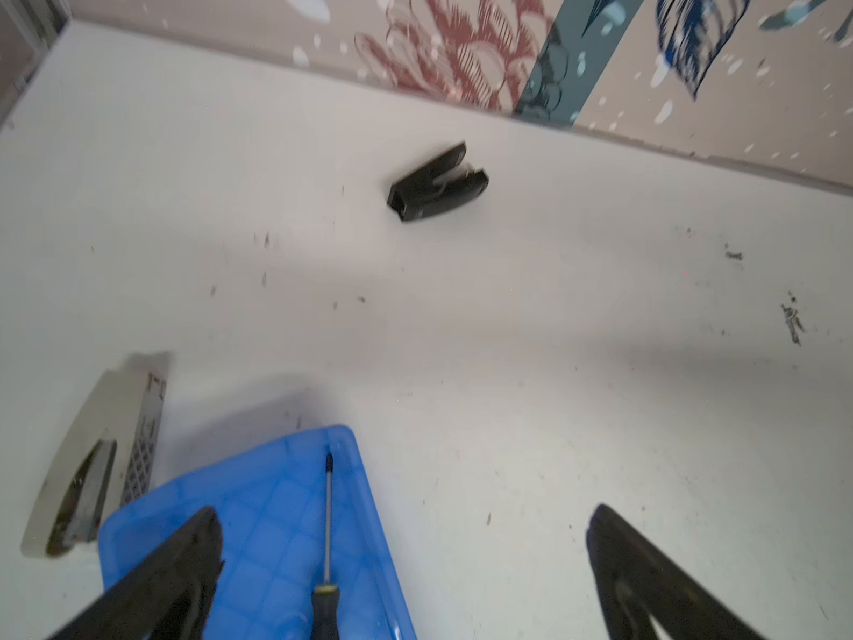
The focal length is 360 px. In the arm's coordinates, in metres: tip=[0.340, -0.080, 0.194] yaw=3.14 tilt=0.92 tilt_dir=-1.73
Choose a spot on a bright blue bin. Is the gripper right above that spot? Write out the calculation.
Bright blue bin: at (266, 487)
Where the gripper would land: (346, 506)
Offset right in the picture ~ -0.056 m
Offset up in the picture ~ 0.012 m
Picture right, in the arm's axes = (cos(yaw), sin(yaw)) = (cos(3.14), sin(3.14)) = (-1.000, 0.002)
Picture up, in the arm's axes = (-sin(yaw), cos(yaw)) = (-0.002, -1.000)
Move = offset right * picture right + offset up * picture up = -0.056 * (-1.000, 0.002) + 0.012 * (-0.002, -1.000) = (0.056, -0.012) m
New position = tip + move = (0.340, -0.080) + (0.056, -0.012) = (0.396, -0.092) m
Distance to move = sqrt(0.056**2 + (-0.012)**2) = 0.057 m
Lined up (within 0.02 m)? 0.057 >= 0.02, so no
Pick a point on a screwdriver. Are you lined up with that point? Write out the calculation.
Screwdriver: at (327, 592)
Where the gripper would land: (346, 506)
Offset right in the picture ~ -0.011 m
Offset up in the picture ~ -0.044 m
Picture right, in the arm's axes = (cos(yaw), sin(yaw)) = (cos(3.14), sin(3.14)) = (-1.000, 0.002)
Picture up, in the arm's axes = (-sin(yaw), cos(yaw)) = (-0.002, -1.000)
Move = offset right * picture right + offset up * picture up = -0.011 * (-1.000, 0.002) + (-0.044) * (-0.002, -1.000) = (0.011, 0.044) m
New position = tip + move = (0.340, -0.080) + (0.011, 0.044) = (0.351, -0.036) m
Distance to move = sqrt(0.011**2 + 0.044**2) = 0.045 m
Lined up (within 0.02 m)? 0.045 >= 0.02, so no
